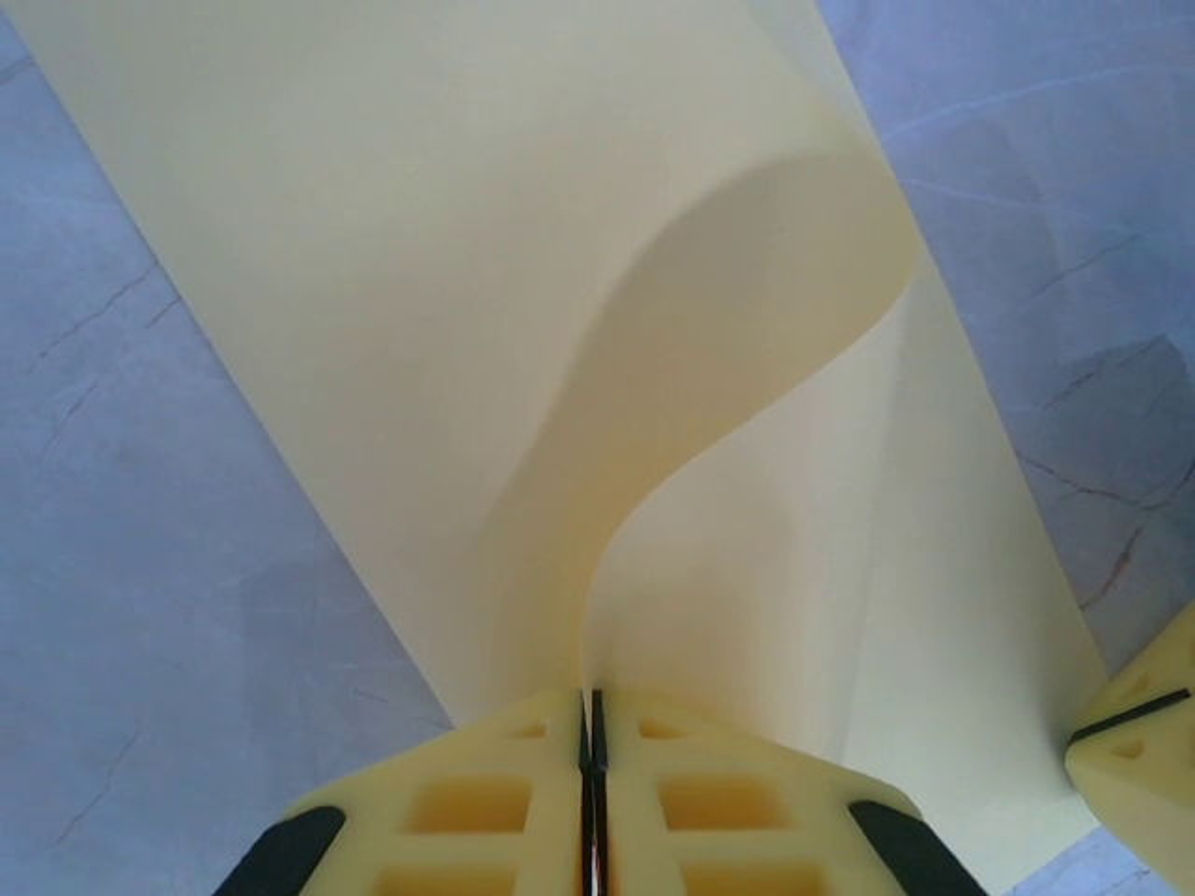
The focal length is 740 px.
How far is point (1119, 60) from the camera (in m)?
0.115
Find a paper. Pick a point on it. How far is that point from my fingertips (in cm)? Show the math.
Where the fingertips would meet: pixel (593, 727), depth ≈ 9.3 cm
Paper: pixel (536, 269), depth ≈ 10.0 cm
Forward = object depth - fingertip depth = 10.0 - 9.3 = 0.7 cm
Right of the fingertips ≈ -0.8 cm
Down from the fingertips ≈ -6.0 cm
Total distance = √(forward² + right² + down²) = √(0.7² + (-0.8)² + (-6.0)²) = 6.1 cm
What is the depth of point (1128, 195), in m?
0.118
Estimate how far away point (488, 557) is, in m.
0.101
